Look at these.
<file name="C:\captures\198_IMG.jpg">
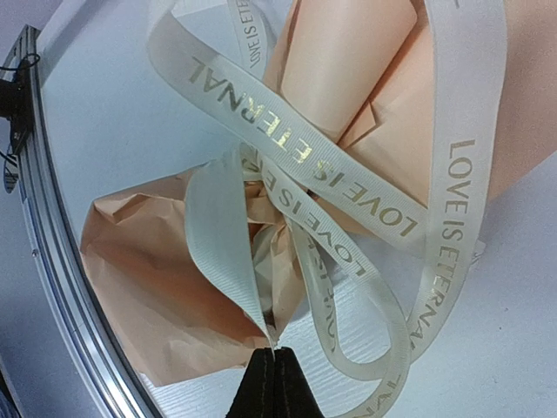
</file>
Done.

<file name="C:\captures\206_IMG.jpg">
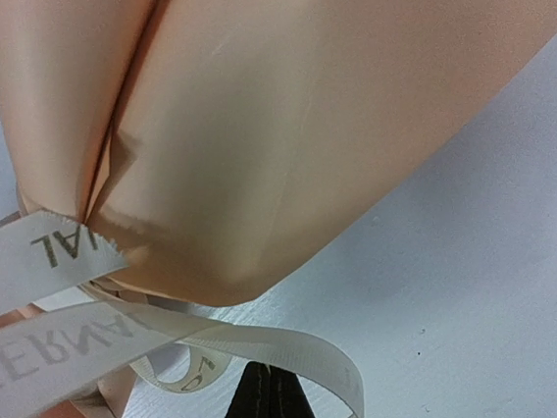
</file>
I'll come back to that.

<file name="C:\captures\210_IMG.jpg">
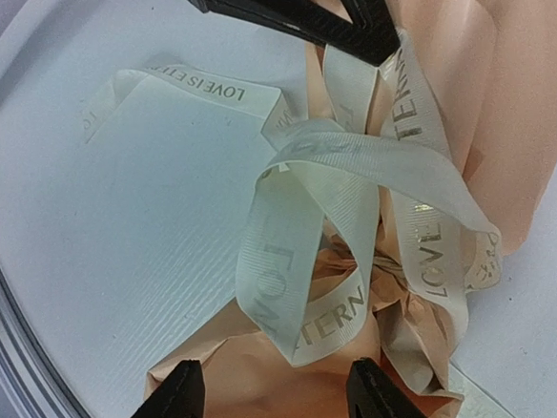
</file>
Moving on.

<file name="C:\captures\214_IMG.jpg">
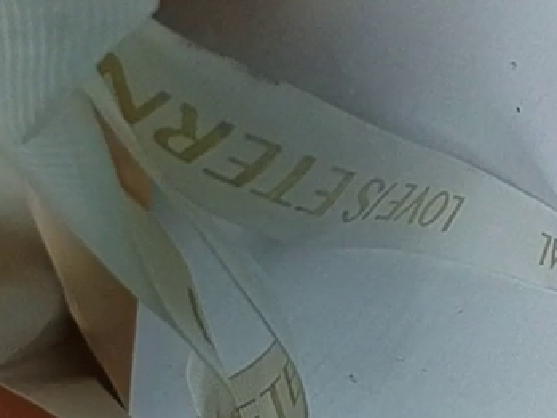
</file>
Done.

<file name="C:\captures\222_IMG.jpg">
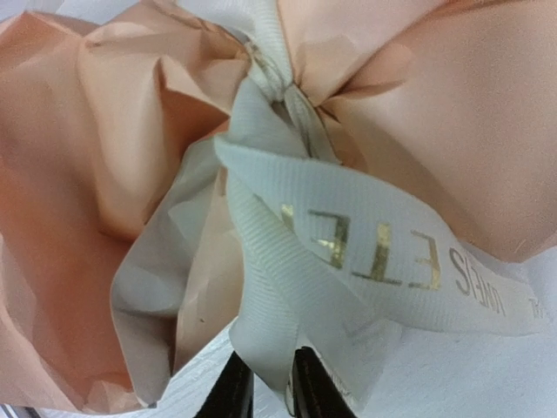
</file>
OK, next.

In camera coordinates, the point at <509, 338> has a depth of 98 mm.
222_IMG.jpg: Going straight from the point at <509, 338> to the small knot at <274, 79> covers 144 mm.
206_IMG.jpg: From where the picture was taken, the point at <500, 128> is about 141 mm away.
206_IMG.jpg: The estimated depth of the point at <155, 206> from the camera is 84 mm.
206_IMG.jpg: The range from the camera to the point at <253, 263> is 96 mm.
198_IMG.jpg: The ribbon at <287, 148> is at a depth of 110 mm.
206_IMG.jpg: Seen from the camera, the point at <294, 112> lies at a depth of 75 mm.
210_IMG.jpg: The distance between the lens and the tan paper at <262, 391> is 146 mm.
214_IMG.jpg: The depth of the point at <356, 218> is 138 mm.
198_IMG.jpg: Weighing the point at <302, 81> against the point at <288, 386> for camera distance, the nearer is the point at <288, 386>.
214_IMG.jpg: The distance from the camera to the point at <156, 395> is 130 mm.
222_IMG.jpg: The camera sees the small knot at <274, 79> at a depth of 57 mm.
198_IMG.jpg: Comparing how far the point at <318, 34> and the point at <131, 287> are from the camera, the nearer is the point at <318, 34>.
